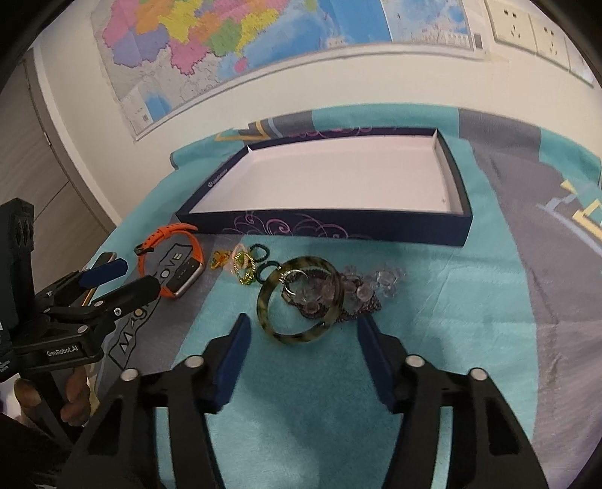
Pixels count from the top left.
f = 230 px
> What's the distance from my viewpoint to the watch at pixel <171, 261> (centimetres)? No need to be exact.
about 23 centimetres
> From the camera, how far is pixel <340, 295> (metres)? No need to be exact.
about 0.13 metres
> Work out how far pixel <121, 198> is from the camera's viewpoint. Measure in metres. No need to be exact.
about 0.89 metres
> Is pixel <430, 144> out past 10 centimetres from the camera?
yep
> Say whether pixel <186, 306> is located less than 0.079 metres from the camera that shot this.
nope
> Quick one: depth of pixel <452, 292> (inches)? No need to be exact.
about 5 inches
